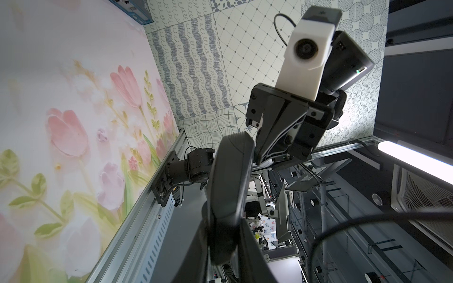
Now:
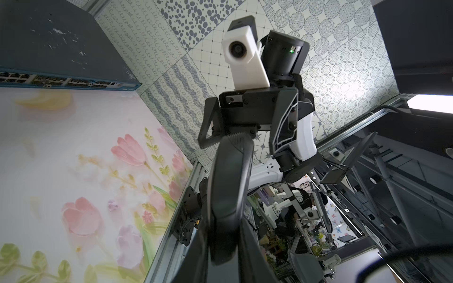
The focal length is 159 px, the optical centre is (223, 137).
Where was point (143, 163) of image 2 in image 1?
[138, 106]
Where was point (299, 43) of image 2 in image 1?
moved
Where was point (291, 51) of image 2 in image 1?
moved
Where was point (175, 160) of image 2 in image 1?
[166, 119]
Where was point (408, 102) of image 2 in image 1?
[378, 144]
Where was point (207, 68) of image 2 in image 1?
[227, 39]
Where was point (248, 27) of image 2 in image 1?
moved
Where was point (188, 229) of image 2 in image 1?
[167, 191]
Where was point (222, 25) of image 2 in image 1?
[258, 2]
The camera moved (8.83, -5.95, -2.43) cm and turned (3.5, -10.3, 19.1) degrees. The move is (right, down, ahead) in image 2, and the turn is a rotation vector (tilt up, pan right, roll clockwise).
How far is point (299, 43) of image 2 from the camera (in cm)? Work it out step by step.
Same point in image 1: it moved, so can't triangulate
Depth ≈ 25.1 cm
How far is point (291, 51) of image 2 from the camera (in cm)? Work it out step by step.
Same point in image 1: it moved, so can't triangulate
Depth ≈ 25.4 cm
